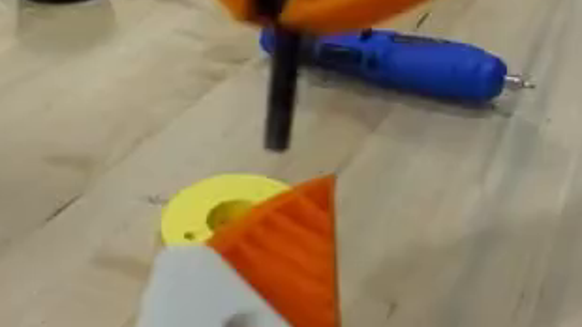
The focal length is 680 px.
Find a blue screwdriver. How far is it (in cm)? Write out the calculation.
Pixel: (436, 68)
Opposite edges: (413, 90), (421, 38)
Size in pixels = √((421 − 413)² + (90 − 38)²) = 53 px
Real size ≈ 4.2 cm
Depth = focal length × real size ÷ size in pixels = 680 × 4.2 ÷ 53 = 53.9 cm
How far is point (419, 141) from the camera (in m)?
0.514
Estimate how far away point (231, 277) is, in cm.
14.5
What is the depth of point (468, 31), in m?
0.683
